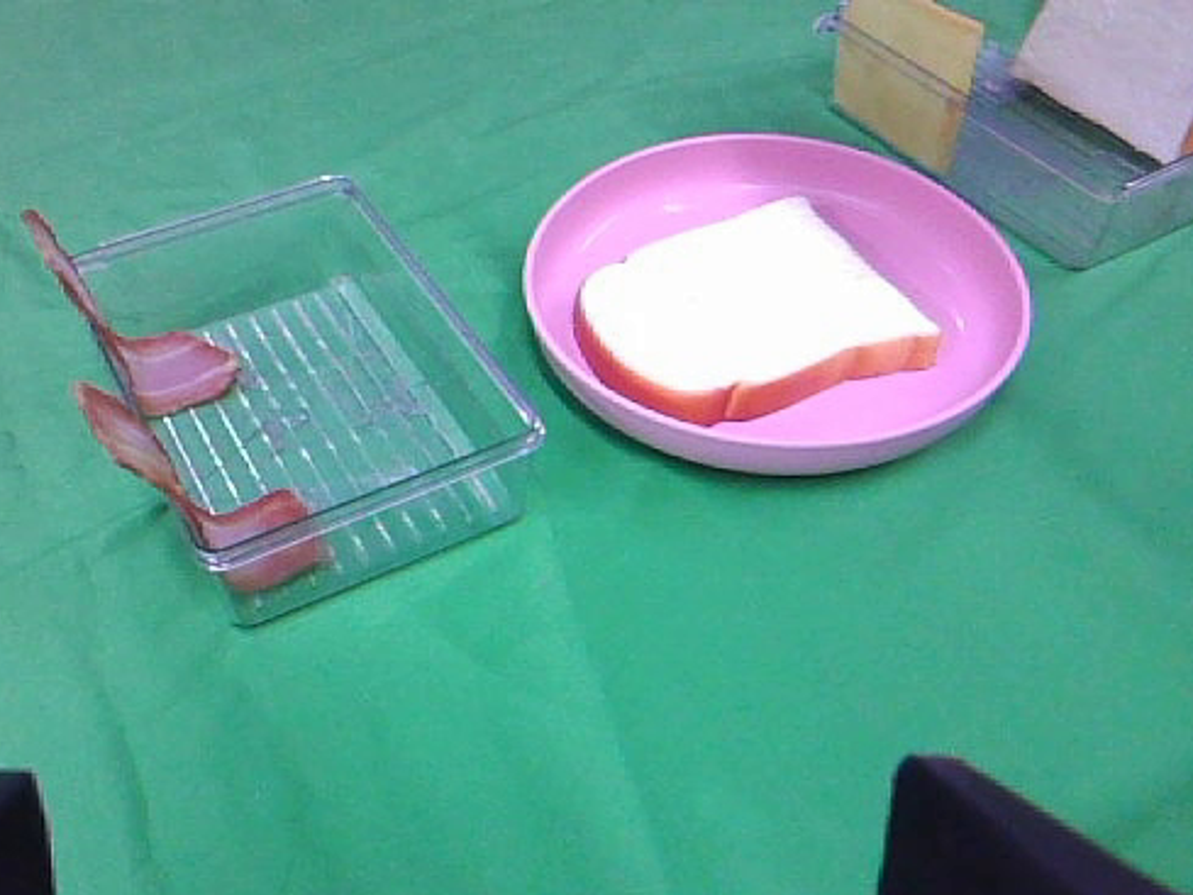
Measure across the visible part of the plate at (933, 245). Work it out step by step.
Real size ≈ 20.7 cm
Edge pixels: (528, 304), (1030, 304)
Size in pixels = 1030 - 528 = 502 px
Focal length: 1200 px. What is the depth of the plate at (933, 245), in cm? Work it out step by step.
Depth = focal length · real size / size in pixels = 1200 · 20.7 / 502 = 49.5 cm
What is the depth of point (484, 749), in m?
0.406
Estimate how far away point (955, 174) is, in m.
0.601
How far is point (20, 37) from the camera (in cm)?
73.4
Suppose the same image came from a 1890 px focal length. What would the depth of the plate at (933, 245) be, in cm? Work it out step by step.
Depth = focal length · real size / size in pixels = 1890 · 20.7 / 502 = 77.9 cm
